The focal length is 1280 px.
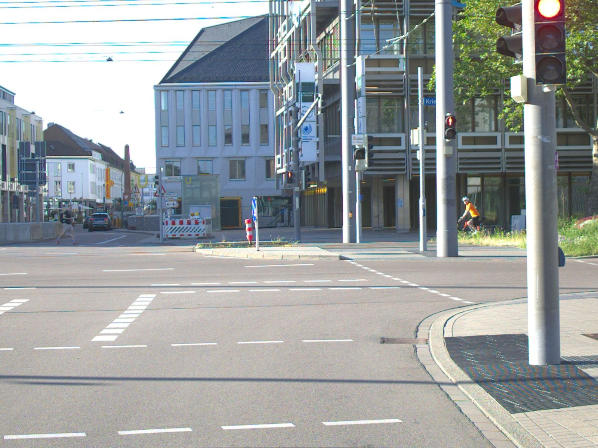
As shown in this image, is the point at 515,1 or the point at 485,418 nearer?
the point at 485,418

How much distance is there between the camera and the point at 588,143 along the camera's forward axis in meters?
67.1

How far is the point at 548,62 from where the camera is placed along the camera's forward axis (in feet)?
222

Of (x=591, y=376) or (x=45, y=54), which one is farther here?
(x=45, y=54)

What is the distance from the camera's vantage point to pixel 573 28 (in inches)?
2278

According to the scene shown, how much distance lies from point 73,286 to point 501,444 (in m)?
14.9

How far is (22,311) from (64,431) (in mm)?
9403

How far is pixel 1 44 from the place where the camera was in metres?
33.7

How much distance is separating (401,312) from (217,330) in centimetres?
329

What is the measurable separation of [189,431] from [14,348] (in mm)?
4900

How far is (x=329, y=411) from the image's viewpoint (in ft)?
30.1

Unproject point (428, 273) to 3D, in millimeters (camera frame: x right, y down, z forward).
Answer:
(2475, 945, 24575)

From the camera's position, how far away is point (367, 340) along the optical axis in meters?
13.8

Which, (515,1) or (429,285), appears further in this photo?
(515,1)

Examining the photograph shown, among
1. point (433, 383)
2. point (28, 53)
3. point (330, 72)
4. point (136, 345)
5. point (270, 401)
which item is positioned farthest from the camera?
point (330, 72)

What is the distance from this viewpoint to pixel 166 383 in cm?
1048

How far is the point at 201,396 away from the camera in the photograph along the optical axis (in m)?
9.84

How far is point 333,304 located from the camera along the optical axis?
60.3 feet

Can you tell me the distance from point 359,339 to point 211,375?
2.96m

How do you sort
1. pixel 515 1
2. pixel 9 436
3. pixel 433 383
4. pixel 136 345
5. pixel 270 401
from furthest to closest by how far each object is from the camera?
pixel 515 1, pixel 136 345, pixel 433 383, pixel 270 401, pixel 9 436

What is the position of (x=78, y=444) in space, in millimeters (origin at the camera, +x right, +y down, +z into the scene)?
(-1373, 1370, 7978)

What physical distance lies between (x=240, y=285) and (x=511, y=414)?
13299 mm

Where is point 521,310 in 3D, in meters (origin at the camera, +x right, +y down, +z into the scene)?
(2.97, 1.15, 17.17)
